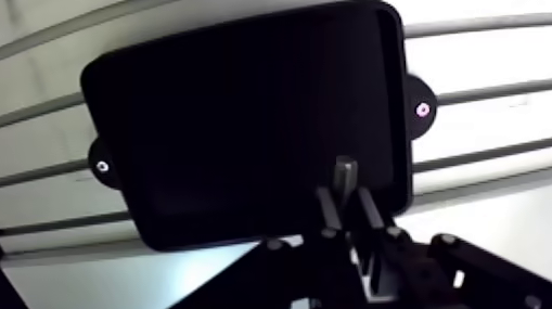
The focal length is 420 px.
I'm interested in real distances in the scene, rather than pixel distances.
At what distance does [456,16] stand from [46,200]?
33.5 cm

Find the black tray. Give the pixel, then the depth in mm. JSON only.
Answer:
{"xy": [233, 119], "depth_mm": 255}

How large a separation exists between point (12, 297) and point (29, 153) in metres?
0.17

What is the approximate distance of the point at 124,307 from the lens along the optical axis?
342mm

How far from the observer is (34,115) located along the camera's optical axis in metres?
0.27

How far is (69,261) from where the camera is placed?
0.32 m

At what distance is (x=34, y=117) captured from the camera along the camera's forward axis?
0.27 meters

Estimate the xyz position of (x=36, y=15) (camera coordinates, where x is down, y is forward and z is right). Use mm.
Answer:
(-94, 234, -160)

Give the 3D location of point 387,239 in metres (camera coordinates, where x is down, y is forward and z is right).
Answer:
(0.028, 0.133, 0.037)

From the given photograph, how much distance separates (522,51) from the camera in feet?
0.81

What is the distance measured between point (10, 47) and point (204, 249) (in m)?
0.21

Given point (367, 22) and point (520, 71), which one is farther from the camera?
point (520, 71)

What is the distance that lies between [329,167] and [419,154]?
0.229 ft

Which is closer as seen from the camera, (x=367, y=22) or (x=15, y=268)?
(x=367, y=22)

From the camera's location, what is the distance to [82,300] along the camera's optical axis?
13.37 inches

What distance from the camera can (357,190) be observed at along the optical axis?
172mm

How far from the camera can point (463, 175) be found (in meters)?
0.29

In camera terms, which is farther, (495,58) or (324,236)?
(495,58)
